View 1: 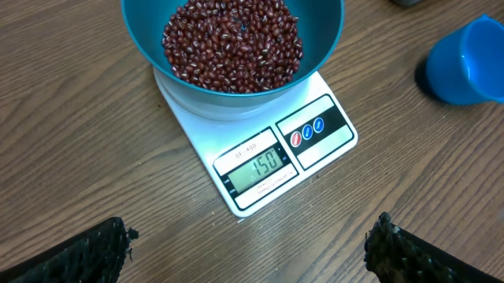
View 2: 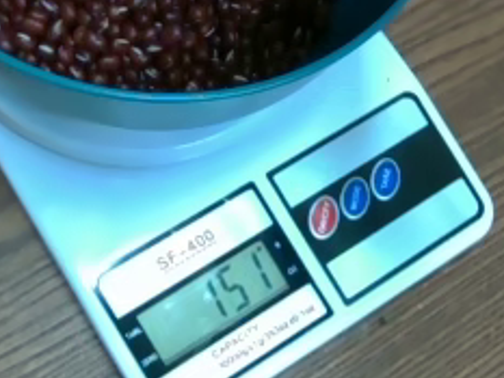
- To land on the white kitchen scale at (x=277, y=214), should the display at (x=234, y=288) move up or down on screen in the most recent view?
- up
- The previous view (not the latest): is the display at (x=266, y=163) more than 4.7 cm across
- nope
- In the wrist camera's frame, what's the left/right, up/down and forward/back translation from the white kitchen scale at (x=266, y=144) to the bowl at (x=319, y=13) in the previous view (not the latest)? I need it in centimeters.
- right 4.5 cm, up 11.5 cm and back 2.9 cm
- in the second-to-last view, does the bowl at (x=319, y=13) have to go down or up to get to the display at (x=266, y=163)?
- down
